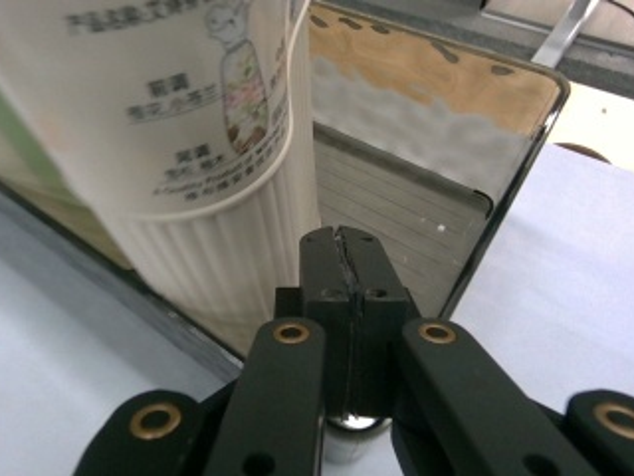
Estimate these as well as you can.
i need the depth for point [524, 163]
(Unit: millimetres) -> ~142mm
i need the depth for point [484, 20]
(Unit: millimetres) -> ~1375mm
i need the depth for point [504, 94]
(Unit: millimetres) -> ~181mm
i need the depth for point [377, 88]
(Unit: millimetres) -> ~215mm
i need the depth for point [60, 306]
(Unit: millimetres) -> ~199mm
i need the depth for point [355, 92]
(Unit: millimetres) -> ~225mm
